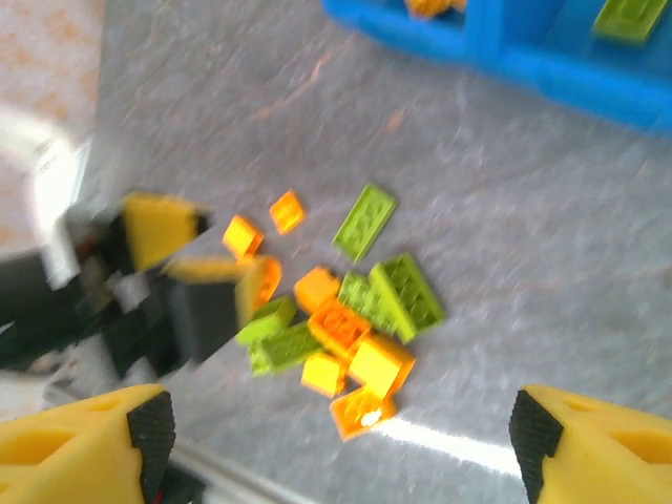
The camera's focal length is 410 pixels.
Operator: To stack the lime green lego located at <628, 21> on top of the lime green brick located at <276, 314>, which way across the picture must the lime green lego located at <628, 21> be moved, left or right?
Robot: left
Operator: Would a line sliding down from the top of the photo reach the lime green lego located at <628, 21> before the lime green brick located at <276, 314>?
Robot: yes
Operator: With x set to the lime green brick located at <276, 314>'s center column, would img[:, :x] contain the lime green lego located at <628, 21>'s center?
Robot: no
